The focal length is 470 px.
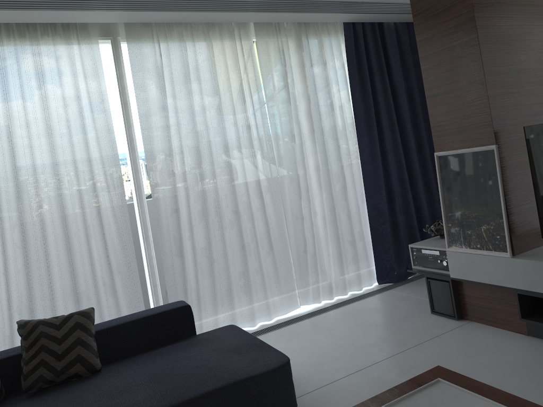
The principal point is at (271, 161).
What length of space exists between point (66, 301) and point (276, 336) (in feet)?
5.13

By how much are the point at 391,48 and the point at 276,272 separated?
8.33 ft

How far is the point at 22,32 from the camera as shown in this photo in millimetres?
3345

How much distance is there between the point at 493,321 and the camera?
3.12m

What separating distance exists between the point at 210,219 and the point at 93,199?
91 centimetres

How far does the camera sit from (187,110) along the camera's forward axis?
376 centimetres

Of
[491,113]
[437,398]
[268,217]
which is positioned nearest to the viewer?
[437,398]

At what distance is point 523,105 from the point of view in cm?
307

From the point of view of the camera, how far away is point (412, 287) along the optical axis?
4264mm

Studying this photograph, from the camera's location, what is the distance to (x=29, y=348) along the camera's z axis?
2528 mm

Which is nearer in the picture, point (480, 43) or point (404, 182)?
point (480, 43)

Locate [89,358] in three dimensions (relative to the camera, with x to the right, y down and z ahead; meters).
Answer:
(-1.00, 1.08, 2.57)

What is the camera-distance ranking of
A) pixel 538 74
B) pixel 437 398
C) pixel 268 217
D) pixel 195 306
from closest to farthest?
1. pixel 437 398
2. pixel 538 74
3. pixel 195 306
4. pixel 268 217

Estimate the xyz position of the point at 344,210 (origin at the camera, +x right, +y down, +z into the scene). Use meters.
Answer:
(0.69, 0.45, 4.39)

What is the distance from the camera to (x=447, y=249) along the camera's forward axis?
3.31 m

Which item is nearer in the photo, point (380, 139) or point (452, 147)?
point (452, 147)

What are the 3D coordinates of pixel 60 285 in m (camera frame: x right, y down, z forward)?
(-1.50, 0.88, 3.33)

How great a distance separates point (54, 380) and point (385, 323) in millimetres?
2251

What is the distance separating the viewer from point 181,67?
12.4ft

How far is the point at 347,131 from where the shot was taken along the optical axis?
4533mm

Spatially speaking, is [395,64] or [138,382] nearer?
[138,382]

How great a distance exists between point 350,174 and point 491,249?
1667 mm

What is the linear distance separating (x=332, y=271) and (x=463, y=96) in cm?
201
